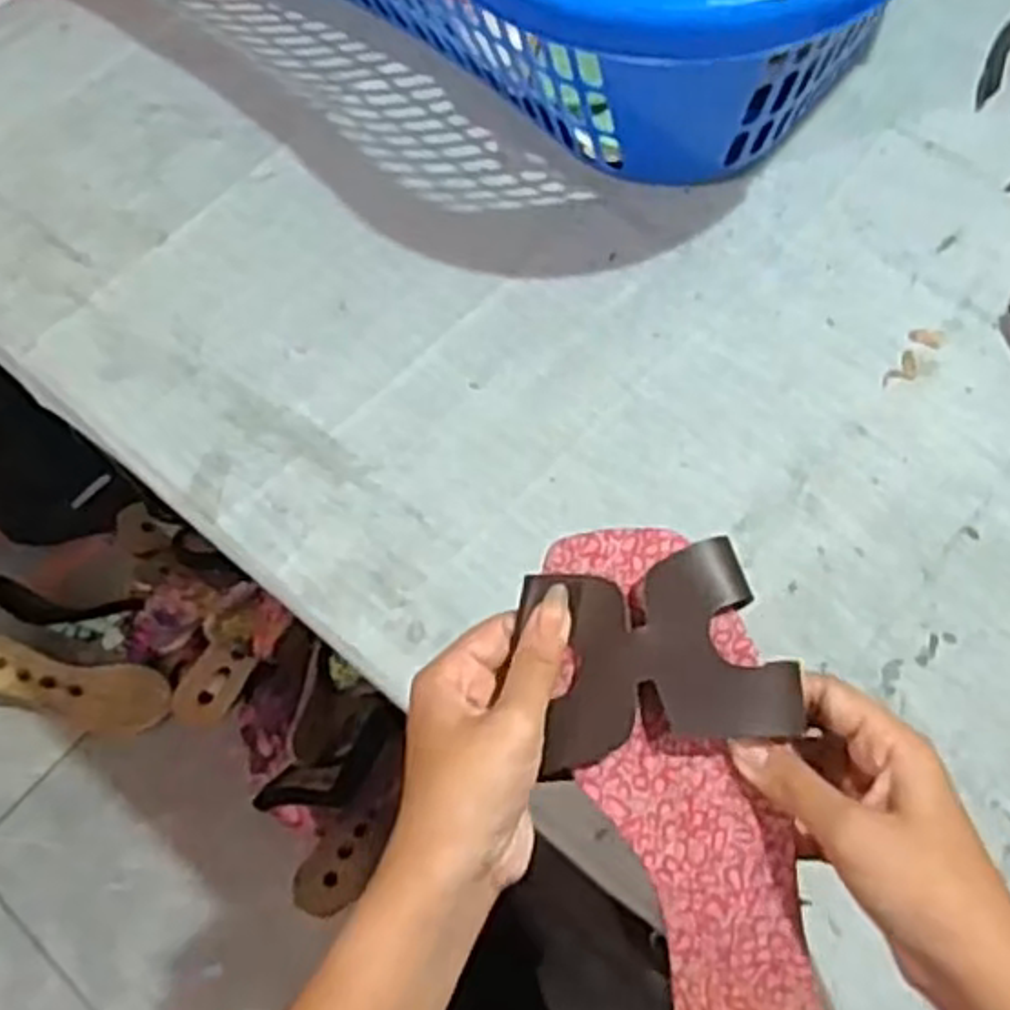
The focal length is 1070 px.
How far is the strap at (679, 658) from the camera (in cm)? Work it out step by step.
Edges: (547, 715), (801, 673)
Physical size ~ 9.8 cm
Size in pixels = sqrt((801 - 547)**2 + (715 - 673)**2) = 257 px
Depth = focal length * physical size / size in pixels = 1070 * 9.8 / 257 = 40.8 cm
